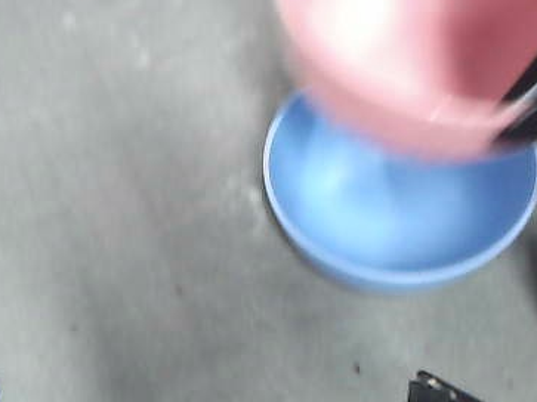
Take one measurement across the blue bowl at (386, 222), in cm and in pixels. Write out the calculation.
True span ≈ 13.8 cm
Opposite edges: (265, 177), (518, 232)
Span in the image = sqrt((518 - 265)^2 + (232 - 177)^2) = 259 px
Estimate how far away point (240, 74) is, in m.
0.520
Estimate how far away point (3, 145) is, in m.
0.523
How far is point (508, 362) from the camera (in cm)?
39.3
